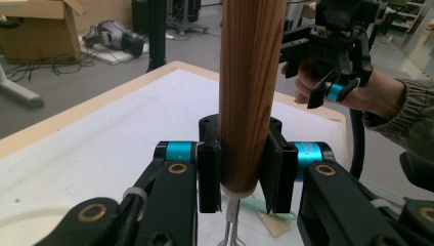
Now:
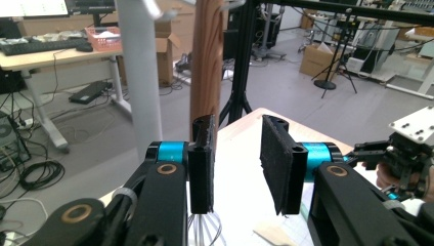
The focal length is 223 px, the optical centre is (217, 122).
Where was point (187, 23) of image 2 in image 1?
out of view
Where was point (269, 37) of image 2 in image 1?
[190, 10]
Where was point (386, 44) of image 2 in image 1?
[294, 18]
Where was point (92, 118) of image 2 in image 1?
out of view
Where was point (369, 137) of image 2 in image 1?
hidden
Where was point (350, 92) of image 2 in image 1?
hidden
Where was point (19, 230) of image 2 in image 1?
out of view
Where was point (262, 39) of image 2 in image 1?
[183, 12]
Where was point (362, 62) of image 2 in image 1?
hidden
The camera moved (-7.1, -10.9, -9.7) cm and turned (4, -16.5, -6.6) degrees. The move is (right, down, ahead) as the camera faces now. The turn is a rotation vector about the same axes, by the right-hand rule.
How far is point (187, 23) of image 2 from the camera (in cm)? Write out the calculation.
Match in image 1: out of view, so can't triangulate
Depth ~ 295.3 cm
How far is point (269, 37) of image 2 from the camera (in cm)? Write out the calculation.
Match in image 1: (190, 10)
Lens distortion: small
Corrected for the turn = (190, 10) rotated by (-4, 16.5, 6.6) degrees = (266, 29)
Shift in y = 29 - 37 = -8 px, too small to triangulate
Depth ~ 401.4 cm
